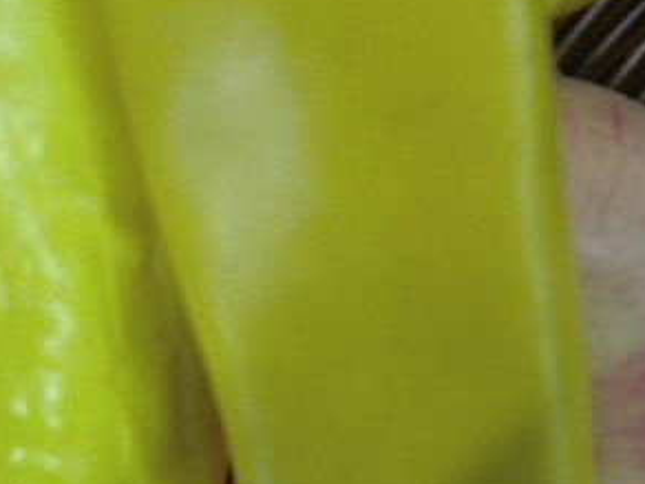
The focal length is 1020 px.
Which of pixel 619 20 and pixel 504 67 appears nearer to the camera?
pixel 504 67

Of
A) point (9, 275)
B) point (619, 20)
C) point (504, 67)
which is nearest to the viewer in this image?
point (504, 67)

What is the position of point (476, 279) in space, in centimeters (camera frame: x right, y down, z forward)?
(1.4, 0.4, 9.5)

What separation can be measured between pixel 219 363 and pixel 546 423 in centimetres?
3.3

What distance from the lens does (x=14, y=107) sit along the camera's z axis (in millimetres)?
102

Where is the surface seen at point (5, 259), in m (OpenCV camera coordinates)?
(-0.035, 0.002, 0.114)

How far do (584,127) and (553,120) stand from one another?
43 mm

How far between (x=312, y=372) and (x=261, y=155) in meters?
0.022

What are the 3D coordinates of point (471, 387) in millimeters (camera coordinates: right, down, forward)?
(15, 14, 99)

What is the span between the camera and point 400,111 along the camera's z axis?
9.0cm

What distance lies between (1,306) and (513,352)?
5.8cm

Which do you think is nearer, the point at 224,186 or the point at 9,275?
the point at 224,186

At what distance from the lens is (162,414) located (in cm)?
12.5

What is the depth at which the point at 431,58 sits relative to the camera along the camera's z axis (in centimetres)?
8.8

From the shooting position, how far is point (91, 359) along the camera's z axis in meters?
0.119

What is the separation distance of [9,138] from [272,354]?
0.034 metres

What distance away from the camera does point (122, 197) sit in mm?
107

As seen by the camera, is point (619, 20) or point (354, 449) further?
point (619, 20)

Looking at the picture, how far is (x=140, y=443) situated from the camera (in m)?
0.126

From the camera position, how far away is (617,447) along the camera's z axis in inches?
5.20

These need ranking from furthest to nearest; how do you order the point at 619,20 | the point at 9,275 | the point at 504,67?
the point at 619,20
the point at 9,275
the point at 504,67

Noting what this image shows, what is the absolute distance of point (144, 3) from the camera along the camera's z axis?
0.296 ft
